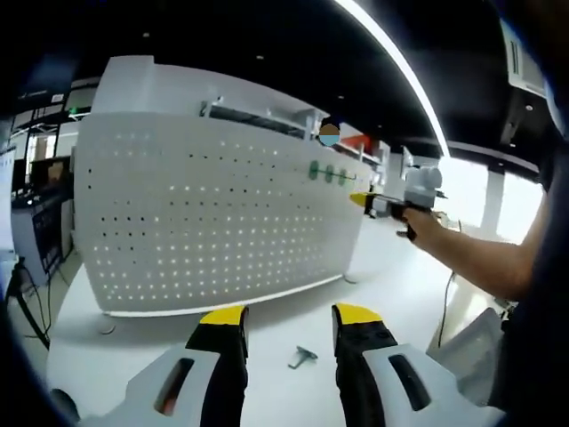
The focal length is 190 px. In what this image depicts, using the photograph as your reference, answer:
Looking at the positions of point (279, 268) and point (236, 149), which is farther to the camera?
point (279, 268)

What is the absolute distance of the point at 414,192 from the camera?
276 mm

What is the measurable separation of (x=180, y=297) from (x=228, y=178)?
0.818 ft

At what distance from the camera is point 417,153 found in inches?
165.45

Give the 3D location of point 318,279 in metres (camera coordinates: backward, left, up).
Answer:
(-0.528, -0.092, -0.181)

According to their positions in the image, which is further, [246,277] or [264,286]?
[264,286]

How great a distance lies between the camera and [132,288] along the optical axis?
9.55 inches

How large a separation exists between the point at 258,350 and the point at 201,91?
117.81 inches

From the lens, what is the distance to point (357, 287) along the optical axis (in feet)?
1.75

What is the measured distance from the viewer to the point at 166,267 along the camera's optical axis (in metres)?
0.28

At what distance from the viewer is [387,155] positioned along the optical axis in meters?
4.43

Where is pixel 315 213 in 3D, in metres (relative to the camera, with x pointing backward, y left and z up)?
(-0.443, -0.066, 0.011)

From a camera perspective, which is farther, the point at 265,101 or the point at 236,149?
the point at 265,101

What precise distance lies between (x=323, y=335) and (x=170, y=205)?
37.7cm

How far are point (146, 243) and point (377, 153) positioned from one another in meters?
5.17

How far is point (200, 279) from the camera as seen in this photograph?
323 millimetres

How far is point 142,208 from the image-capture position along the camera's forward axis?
9.21 inches

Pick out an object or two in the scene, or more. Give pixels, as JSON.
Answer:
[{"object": "counter", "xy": [133, 342]}]
